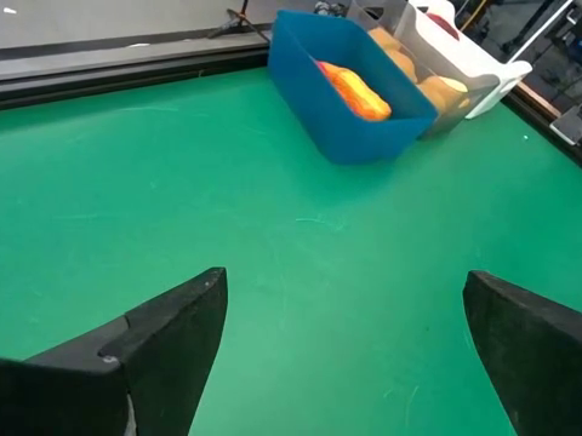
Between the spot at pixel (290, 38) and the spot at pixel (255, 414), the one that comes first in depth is the spot at pixel (255, 414).
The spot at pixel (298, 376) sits 10.3 inches from the camera.
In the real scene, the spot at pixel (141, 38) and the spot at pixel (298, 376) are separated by 15.0 inches, point to point.
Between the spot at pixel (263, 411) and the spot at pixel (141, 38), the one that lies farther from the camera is the spot at pixel (141, 38).
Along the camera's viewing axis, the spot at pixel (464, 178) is 19.3 inches out.
